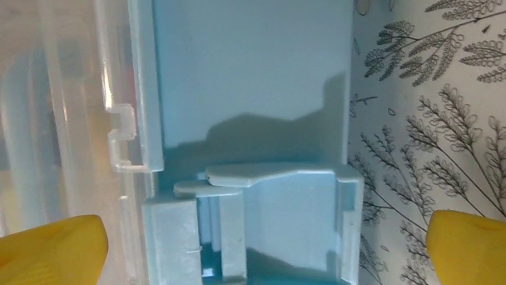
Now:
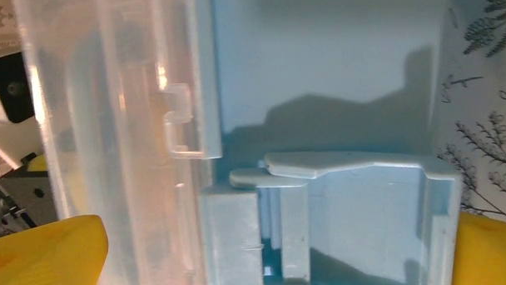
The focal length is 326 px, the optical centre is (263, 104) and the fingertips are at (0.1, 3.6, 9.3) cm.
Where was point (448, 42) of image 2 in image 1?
[353, 66]
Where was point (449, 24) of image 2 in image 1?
[354, 52]
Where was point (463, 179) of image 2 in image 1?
[366, 181]
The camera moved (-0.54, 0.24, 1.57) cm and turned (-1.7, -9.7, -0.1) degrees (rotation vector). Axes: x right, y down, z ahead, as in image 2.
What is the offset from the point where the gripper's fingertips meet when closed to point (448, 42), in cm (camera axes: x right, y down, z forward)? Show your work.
In image 1: (353, 66)
Lens distortion: small
Without the rotation = (353, 66) rotated by (1.7, 9.7, 0.1) degrees = (417, 54)
Disparity in x = 417 - 448 = -31 px
Pixels from centre = 417 - 263 = 154 px
Depth = (focal length · move right - pixels from centre · move ahead) / disparity = (326 · (-0.54) - 154 · 1.57) / (-31) = (-176.04 - 241.78) / (-31) = -417.82 / (-31) = 13.5 cm
Right of the camera = (x - centre x) · depth / focal length = (448 - 263) · 13.5 / 326 = 7.7 cm
Down from the camera = (y - centre y) · depth / focal length = (42 - 104) · 13.5 / 326 = -2.6 cm
From the fingertips = (right, down, depth) - fingertips = (7.7, -2.6, 13.5) - (0.1, 3.6, 9.3) = (7.6, -6.2, 4.2) cm
Between the fingers? no
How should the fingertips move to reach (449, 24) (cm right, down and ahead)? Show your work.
In image 1: (354, 52)
Lens distortion: small, but the point shifts too little to triangulate reliably
Depth ≈ 12.5 cm
Right of the camera = (x - centre x) · depth / focal length = (449 - 263) · 12.5 / 326 = 7.1 cm
Down from the camera = (y - centre y) · depth / focal length = (24 - 104) · 12.5 / 326 = -3.1 cm
From the fingertips = (right, down, depth) - fingertips = (7.1, -3.1, 12.5) - (0.1, 3.6, 9.3) = (7.0, -6.7, 3.2) cm
Between the fingers? no
